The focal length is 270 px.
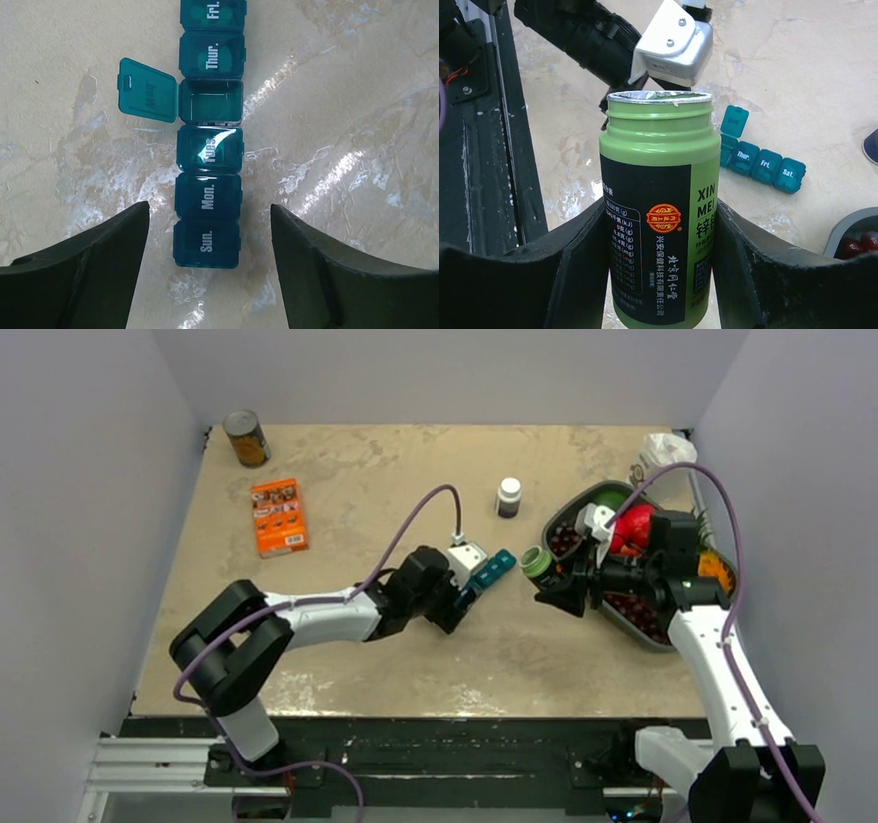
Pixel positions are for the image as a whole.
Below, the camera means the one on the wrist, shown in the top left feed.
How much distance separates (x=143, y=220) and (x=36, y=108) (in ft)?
0.411

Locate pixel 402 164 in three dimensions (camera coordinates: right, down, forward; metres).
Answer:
(0.122, -0.001, 0.180)

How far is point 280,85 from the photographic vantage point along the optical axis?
7.21 inches

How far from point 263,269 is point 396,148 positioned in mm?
123

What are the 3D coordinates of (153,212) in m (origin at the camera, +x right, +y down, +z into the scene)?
(-0.049, 0.032, 0.184)

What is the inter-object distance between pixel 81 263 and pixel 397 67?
8.44 inches

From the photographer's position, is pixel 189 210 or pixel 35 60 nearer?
pixel 189 210

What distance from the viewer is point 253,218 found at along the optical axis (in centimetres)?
18.2

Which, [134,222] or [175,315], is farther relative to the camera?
[175,315]

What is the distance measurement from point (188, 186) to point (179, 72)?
0.082 m

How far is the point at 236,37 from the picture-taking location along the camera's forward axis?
16.2 centimetres

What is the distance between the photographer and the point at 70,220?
0.185 meters

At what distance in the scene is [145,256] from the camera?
183 millimetres

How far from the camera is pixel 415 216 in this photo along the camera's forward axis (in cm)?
17.9

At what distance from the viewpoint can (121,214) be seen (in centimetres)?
12.3

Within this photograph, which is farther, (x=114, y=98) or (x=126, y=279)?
(x=114, y=98)

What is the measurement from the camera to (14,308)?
0.054 meters
